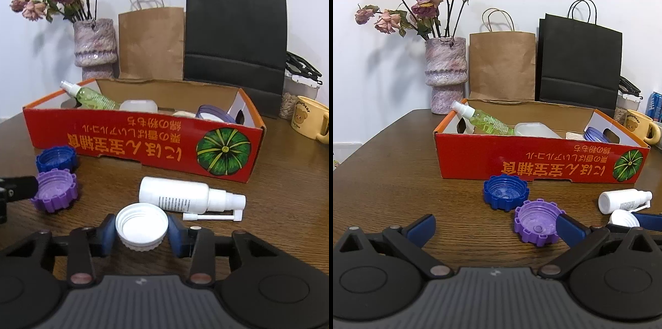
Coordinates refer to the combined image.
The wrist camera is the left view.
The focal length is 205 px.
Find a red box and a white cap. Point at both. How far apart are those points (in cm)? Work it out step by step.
Red box: at (141, 143), depth ~ 23.5 cm
White cap: at (141, 226), depth ~ 14.4 cm
Gap across the image ~ 7.2 cm
Depth gap = 23.5 - 14.4 = 9.1 cm
Distance = sqrt(gap across the image**2 + depth gap**2) = sqrt(7.2**2 + 9.1**2) = 11.6 cm
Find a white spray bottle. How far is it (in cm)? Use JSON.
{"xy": [177, 195], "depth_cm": 17.4}
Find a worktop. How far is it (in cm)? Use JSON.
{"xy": [292, 219], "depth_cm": 16.8}
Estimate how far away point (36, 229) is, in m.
0.170
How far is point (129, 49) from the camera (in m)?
0.532
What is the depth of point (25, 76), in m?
0.786
